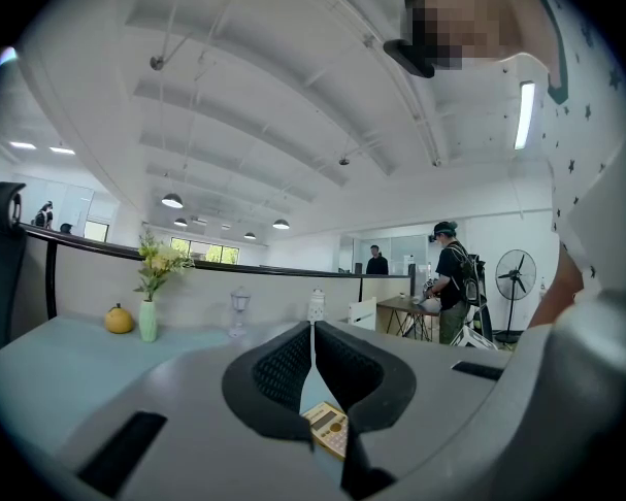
- How far from the camera would you say the spot at pixel (x=394, y=212) is in meters? Return JSON.
- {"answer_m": 3.49}
- How far from the camera would you say the spot at pixel (x=251, y=207) is in meters? Return JSON.
- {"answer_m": 5.38}
- How far from the camera would you say the spot at pixel (x=309, y=193) is in meters? Return JSON.
- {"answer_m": 5.05}
- How far from the camera would you say the spot at pixel (x=182, y=161) is in meters? Return JSON.
- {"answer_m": 2.92}
- How far from the camera would you say the spot at pixel (x=370, y=121) is in meters? Return JSON.
- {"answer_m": 2.16}
- How far from the camera would you say the spot at pixel (x=265, y=179) is in meters? Return JSON.
- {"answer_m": 4.14}
